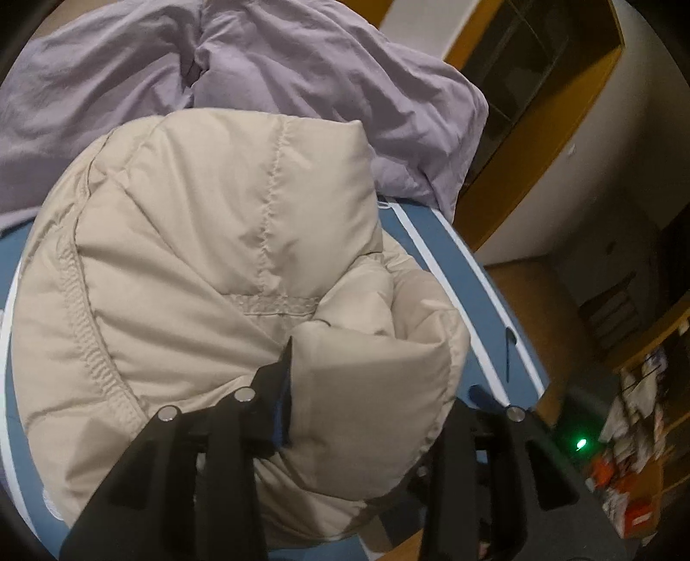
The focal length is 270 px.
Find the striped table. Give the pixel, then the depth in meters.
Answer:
(487, 294), 0.456 meters

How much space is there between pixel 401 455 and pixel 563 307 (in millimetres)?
3863

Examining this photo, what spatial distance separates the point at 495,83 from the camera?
2.640 ft

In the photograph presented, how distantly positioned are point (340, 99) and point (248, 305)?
33.4 cm

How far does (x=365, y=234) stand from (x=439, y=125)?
41.4 centimetres

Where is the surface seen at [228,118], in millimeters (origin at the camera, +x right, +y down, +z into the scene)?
(-72, -103, 132)

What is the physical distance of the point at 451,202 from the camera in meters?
0.618

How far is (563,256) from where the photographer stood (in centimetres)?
299.4

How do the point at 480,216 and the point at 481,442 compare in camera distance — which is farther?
the point at 480,216

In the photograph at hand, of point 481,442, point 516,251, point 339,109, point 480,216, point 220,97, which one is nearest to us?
point 481,442

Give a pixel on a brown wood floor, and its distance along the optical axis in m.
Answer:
[531, 294], 2.291 m

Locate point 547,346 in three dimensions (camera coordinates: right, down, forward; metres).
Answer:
(1.897, 0.608, 1.876)

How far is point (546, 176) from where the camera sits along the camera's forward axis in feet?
3.503

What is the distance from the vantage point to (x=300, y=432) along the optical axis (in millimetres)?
73

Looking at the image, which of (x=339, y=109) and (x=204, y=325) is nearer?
(x=204, y=325)

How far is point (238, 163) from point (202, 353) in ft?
0.338

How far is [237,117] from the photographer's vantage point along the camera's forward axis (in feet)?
0.438

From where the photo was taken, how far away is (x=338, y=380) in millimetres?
69

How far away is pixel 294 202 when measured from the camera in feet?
0.447

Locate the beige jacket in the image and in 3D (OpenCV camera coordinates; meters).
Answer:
[207, 268], at (-0.071, -0.007, 0.124)
